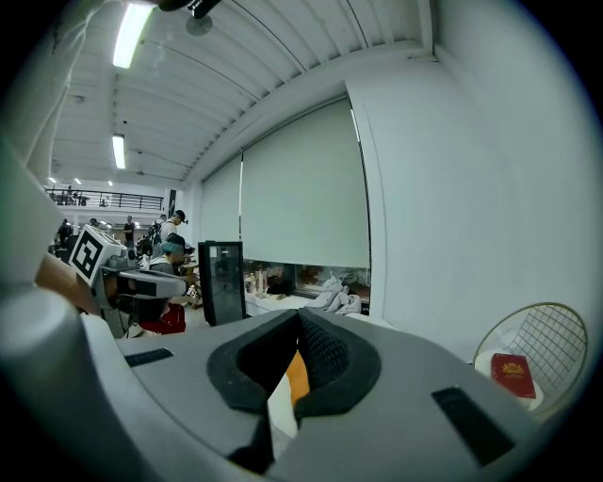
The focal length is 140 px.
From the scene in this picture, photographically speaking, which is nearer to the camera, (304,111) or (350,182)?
(350,182)

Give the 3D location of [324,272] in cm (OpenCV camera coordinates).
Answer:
(25.5, 37.8, 150.2)

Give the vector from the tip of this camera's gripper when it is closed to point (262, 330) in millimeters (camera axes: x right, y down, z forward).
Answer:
(-15, 0, -36)

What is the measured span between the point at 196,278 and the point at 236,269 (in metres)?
1.564

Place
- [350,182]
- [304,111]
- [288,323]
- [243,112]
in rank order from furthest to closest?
[243,112] > [304,111] > [350,182] > [288,323]

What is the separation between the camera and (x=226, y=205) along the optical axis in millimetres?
2275

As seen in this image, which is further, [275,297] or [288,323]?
[275,297]

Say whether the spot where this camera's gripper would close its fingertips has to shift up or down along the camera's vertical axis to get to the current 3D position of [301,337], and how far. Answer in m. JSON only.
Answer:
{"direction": "down", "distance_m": 0.022}

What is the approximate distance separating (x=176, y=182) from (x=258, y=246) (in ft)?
12.201

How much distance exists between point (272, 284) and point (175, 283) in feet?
4.664

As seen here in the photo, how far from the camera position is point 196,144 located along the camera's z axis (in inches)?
81.78

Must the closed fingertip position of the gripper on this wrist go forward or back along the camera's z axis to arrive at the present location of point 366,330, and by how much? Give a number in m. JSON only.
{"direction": "back", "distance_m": 0.040}

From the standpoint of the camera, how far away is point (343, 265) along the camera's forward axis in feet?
3.966

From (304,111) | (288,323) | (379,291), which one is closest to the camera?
(288,323)

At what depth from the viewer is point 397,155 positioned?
0.794m

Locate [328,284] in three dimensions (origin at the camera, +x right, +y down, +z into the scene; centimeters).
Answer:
(23.9, 41.3, 120.1)

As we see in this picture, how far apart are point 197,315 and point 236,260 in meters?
1.233

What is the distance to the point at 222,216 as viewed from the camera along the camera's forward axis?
2.343m

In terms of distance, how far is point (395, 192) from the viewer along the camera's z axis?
2.682 feet

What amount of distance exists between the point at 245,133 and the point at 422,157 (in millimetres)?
2166

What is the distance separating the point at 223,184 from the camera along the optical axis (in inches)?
93.37

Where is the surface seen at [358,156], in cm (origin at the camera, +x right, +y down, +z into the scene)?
(50.9, -71.7, 111.7)

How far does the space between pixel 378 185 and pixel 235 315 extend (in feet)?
5.844

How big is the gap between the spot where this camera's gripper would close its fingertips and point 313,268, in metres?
1.509

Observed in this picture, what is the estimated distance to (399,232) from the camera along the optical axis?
0.810 metres

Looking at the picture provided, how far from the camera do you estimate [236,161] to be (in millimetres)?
2177

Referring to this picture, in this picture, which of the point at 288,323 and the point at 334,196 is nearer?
the point at 288,323
